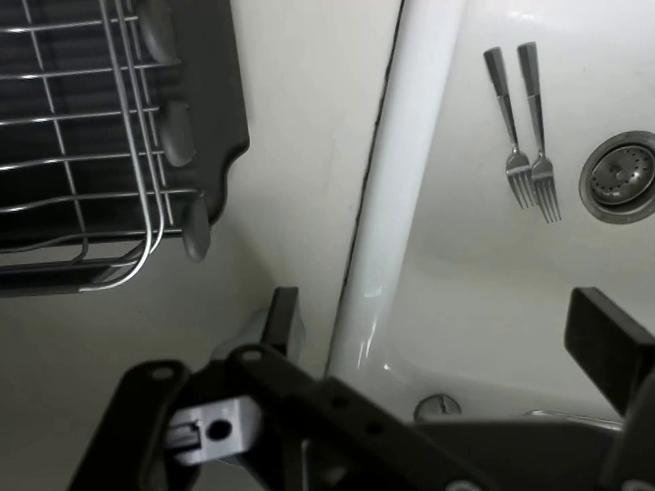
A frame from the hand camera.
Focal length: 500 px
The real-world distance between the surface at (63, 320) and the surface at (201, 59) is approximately 28 cm.
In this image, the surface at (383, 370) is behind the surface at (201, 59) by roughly 9 cm.
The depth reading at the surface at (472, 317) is 63 cm.
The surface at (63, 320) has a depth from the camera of 49 cm.
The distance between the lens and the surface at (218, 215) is 41 cm.
